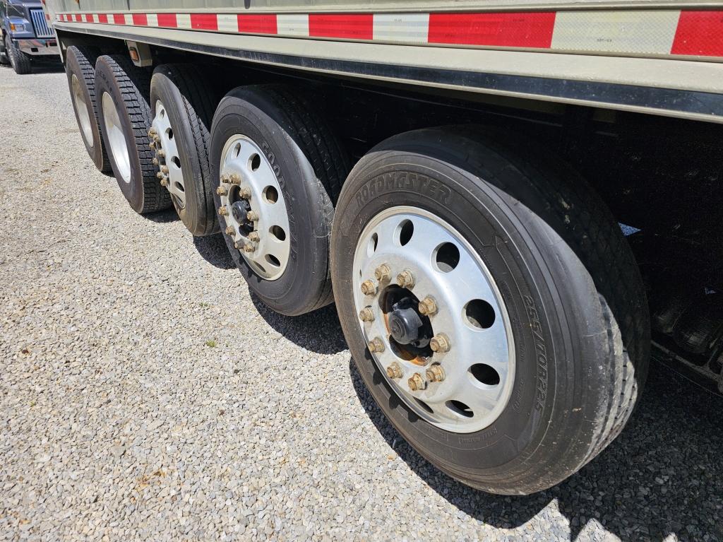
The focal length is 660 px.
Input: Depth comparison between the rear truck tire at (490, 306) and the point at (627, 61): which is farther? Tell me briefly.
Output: It would be the rear truck tire at (490, 306).
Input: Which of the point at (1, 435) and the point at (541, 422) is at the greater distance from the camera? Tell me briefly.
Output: The point at (1, 435) lies farther out.
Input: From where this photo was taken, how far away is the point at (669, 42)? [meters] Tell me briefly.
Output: I'd estimate 1.15 m.
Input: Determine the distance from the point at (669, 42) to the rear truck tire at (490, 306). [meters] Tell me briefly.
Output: It comes to 0.74 m.
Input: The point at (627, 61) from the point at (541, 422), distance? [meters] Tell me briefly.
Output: Somewhere around 0.81 m.
